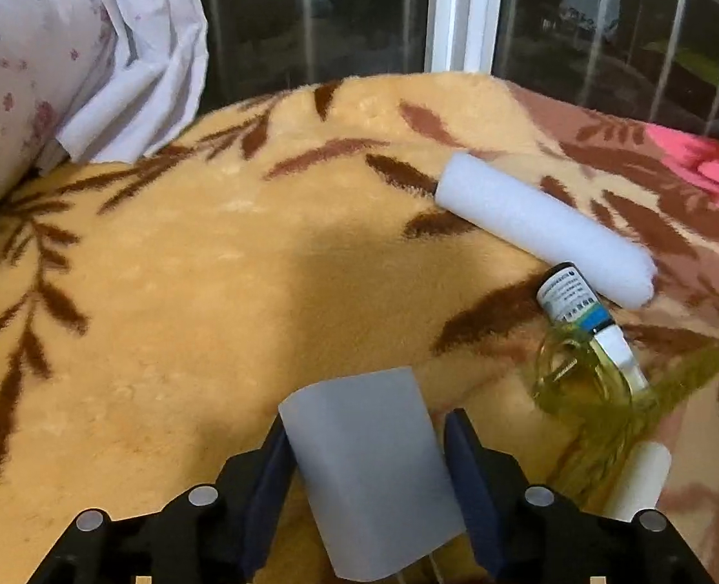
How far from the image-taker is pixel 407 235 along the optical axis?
0.19 meters

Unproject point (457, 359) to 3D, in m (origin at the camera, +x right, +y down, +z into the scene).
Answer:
(0.037, 0.025, 0.145)

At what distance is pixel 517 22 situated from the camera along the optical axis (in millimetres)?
342

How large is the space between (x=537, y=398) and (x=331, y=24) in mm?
424

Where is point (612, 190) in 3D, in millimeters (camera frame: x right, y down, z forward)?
(170, -73, 224)

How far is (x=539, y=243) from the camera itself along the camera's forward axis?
0.17 m

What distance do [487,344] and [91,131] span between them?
0.32 meters

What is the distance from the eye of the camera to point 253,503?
7.4 centimetres

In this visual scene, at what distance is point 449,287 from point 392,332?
0.04 metres

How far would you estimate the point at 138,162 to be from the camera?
25.4cm

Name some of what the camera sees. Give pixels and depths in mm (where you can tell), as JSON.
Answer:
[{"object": "yellow clear plastic wrapper", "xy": [596, 384]}, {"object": "white plug charger", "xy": [374, 475], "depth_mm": 91}, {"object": "white curtain", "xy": [138, 36], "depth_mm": 248}, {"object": "small dropper bottle", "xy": [570, 297], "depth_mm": 142}, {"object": "white foam roll", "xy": [545, 226], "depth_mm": 164}]

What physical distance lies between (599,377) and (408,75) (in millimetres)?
241

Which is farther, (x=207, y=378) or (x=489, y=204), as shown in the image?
(x=489, y=204)

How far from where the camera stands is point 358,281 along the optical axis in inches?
6.70

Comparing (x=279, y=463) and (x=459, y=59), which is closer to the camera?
(x=279, y=463)

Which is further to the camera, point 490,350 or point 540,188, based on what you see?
point 540,188

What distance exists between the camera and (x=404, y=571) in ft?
0.30

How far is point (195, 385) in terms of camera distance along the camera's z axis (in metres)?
0.14
